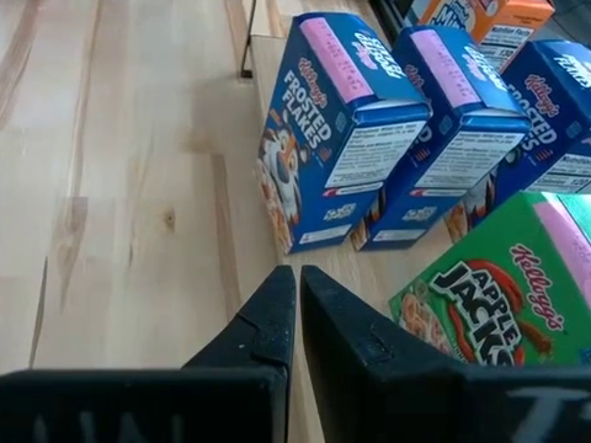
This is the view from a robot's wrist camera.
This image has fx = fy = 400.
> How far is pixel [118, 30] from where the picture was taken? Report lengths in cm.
About 40.6 centimetres
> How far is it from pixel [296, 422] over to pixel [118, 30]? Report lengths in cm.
About 40.7 centimetres
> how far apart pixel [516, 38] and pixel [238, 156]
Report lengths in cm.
About 22.6 centimetres
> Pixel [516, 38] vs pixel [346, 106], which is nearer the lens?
Pixel [346, 106]
